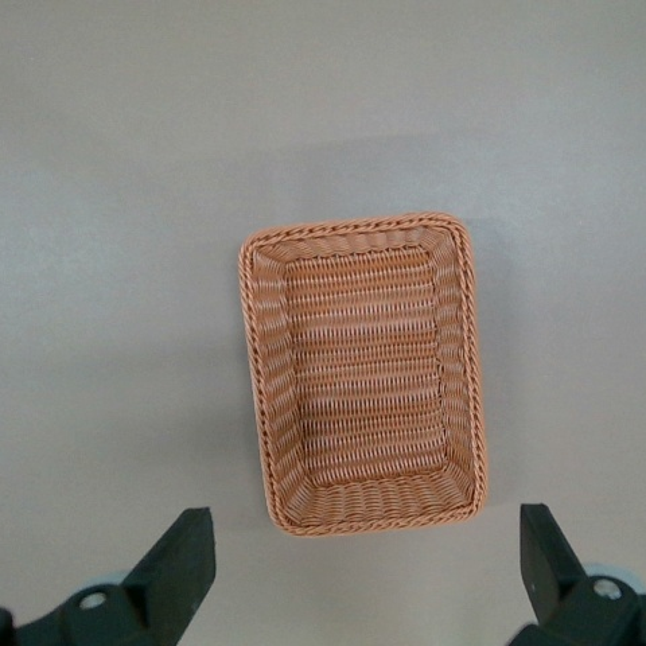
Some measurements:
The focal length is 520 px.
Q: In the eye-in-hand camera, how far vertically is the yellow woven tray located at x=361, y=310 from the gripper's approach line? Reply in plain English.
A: 1.0 inches up in the tool frame.
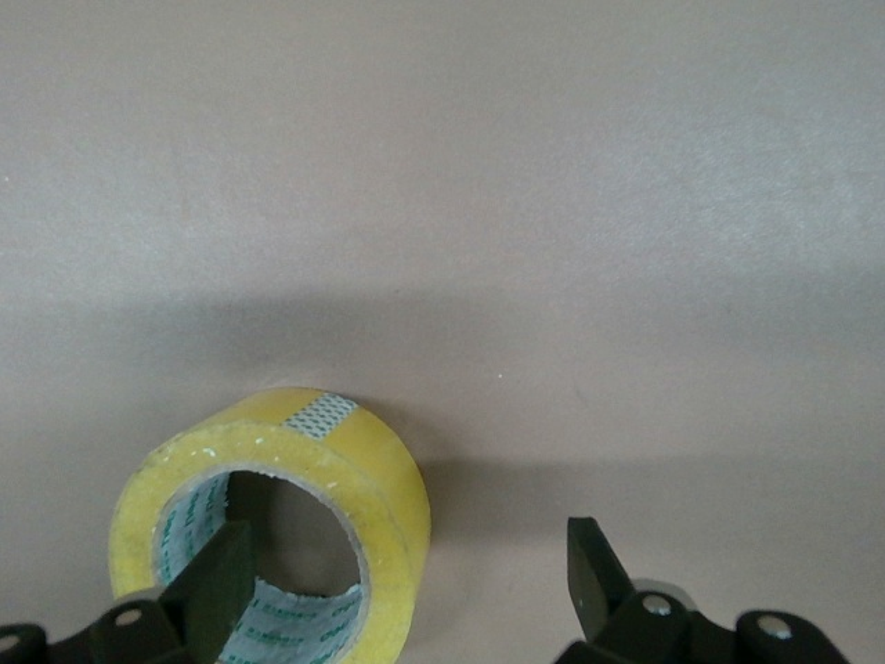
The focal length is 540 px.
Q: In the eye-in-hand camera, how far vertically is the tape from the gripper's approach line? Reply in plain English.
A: 1.0 inches up in the tool frame.
